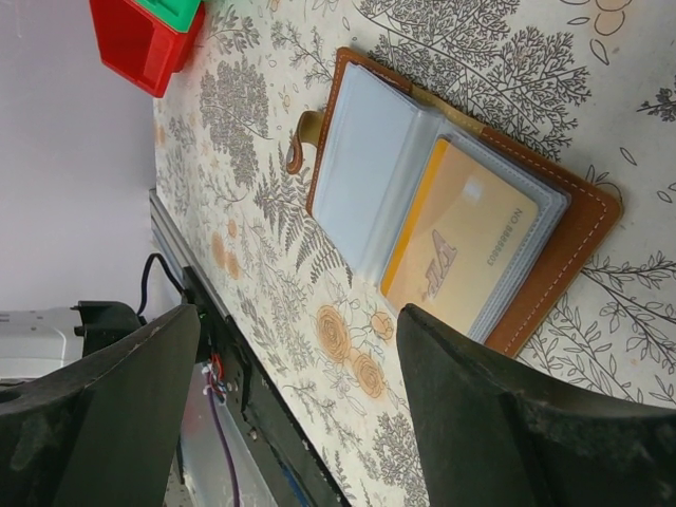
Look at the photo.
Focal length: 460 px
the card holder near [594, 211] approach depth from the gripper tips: 2.2 centimetres.
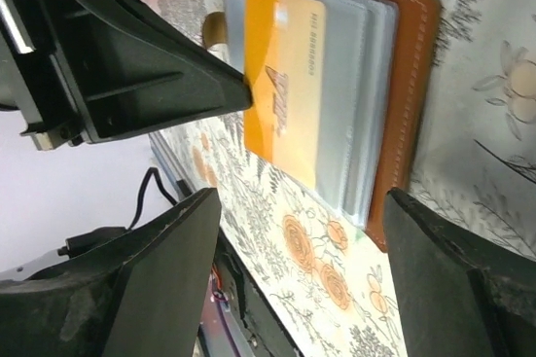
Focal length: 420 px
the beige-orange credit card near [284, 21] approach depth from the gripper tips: 7.2 centimetres.
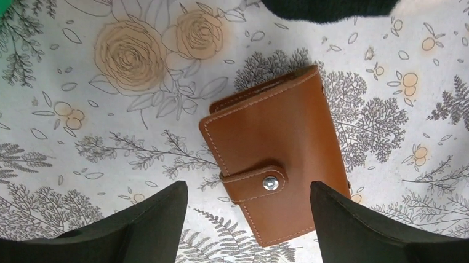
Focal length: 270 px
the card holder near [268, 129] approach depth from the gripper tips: 2.7 centimetres.
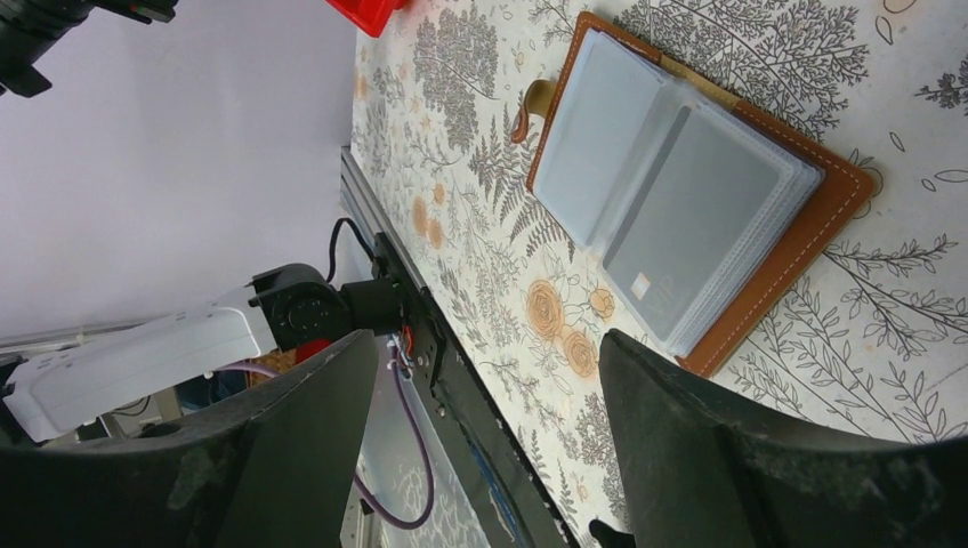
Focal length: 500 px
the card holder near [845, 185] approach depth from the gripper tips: 4.2 centimetres.
